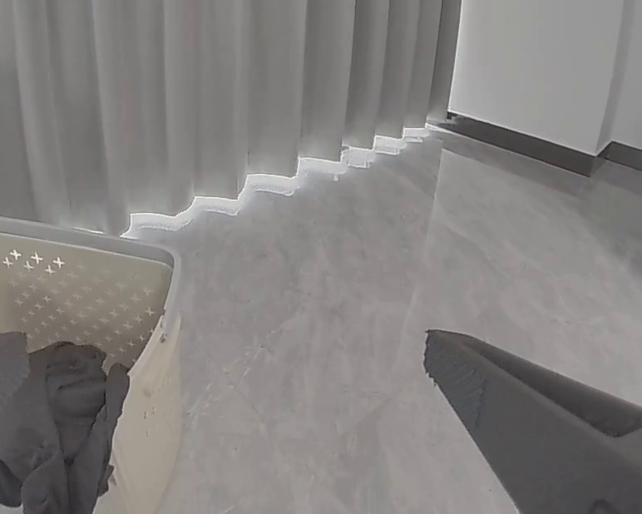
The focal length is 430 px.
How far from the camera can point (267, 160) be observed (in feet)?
4.62

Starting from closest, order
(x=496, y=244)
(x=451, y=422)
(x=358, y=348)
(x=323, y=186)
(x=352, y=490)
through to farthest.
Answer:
1. (x=352, y=490)
2. (x=451, y=422)
3. (x=358, y=348)
4. (x=496, y=244)
5. (x=323, y=186)

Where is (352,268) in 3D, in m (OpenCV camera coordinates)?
(0.080, 0.029, 1.149)

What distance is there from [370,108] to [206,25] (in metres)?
0.78

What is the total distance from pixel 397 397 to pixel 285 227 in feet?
2.02

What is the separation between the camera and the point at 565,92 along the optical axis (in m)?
1.65

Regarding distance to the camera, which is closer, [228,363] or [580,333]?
[228,363]

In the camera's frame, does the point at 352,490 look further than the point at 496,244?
No

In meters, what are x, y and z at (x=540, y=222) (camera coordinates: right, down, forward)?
(0.722, -0.080, 1.401)

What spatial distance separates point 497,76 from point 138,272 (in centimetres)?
183.4

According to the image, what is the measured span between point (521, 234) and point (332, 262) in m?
0.62

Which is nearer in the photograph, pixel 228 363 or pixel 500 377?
pixel 500 377

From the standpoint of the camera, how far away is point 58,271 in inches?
22.97

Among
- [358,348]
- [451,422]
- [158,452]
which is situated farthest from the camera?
[358,348]

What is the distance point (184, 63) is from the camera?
99.3 centimetres

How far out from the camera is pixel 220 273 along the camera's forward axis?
1078mm

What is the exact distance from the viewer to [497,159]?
1834mm

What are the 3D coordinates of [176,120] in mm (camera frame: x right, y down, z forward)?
(-379, -353, 1059)

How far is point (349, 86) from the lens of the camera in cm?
151.6

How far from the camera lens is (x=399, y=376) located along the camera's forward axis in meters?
0.87

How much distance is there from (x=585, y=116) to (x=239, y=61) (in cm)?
144.4

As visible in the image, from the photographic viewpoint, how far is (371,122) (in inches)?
64.36

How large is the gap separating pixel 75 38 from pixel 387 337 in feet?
3.15
